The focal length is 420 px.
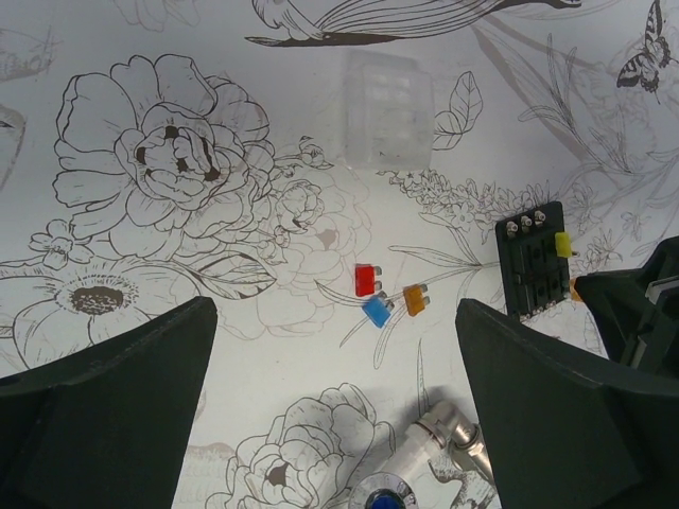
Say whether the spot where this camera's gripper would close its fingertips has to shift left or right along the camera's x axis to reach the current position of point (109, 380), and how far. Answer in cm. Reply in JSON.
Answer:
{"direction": "left", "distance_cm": 4.0}

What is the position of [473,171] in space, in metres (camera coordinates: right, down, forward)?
(0.097, -0.062, 0.301)

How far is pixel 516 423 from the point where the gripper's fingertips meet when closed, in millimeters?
73

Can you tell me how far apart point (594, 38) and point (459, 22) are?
14.1 cm

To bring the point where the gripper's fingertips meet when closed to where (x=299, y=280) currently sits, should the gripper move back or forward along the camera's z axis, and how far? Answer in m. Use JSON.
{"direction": "forward", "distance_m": 0.104}

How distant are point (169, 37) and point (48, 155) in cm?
8.2

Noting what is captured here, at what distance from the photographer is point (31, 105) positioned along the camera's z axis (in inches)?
7.41

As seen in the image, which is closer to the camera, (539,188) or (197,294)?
(197,294)

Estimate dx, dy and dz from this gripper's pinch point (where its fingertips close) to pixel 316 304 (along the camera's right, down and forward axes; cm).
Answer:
(-0.8, 1.3, 11.1)

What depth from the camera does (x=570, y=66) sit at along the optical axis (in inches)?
12.98

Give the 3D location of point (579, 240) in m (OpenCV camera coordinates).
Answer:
(0.209, -0.014, 0.360)

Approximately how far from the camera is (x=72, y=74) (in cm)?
19.3

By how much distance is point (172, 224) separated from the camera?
22.0 cm

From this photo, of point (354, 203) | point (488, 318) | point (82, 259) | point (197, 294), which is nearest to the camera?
point (488, 318)

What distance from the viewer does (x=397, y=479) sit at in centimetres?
23.0

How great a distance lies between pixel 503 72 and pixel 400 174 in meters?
0.116

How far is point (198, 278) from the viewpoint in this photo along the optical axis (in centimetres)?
22.9

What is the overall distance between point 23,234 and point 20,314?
38 mm

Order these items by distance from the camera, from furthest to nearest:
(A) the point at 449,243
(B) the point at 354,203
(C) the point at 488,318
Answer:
(A) the point at 449,243
(B) the point at 354,203
(C) the point at 488,318

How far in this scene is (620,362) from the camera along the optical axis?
25.8 cm

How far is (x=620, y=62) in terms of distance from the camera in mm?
354

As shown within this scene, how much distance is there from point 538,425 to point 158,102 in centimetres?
21.5

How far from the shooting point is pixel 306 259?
0.254m

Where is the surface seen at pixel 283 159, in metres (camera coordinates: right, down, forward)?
(-0.033, -0.056, 0.241)

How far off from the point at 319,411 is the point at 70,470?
0.212 m

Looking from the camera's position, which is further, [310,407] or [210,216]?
[310,407]

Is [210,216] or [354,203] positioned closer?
[210,216]
